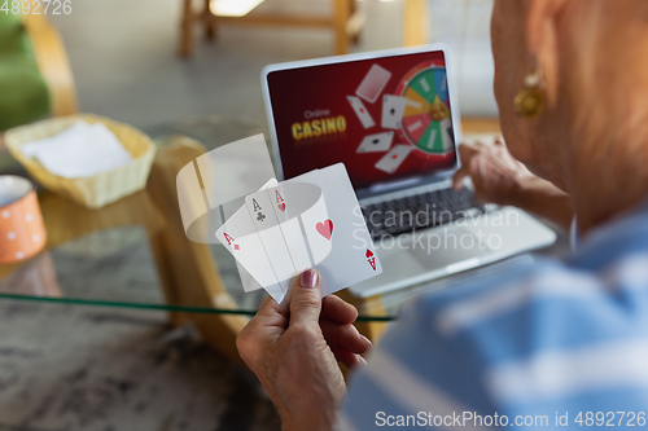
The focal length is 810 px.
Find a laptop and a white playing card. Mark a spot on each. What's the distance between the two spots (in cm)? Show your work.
Laptop: pixel (394, 158), depth ≈ 94.4 cm
White playing card: pixel (271, 237), depth ≈ 70.8 cm
Gap across the image ≈ 15.4 cm
Depth gap = 94.4 - 70.8 = 23.6 cm
Total distance = sqrt(gap across the image^2 + depth gap^2) = sqrt(15.4^2 + 23.6^2) = 28.2 cm
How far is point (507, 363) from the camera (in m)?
0.533
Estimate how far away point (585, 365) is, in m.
0.534
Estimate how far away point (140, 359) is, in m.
1.330
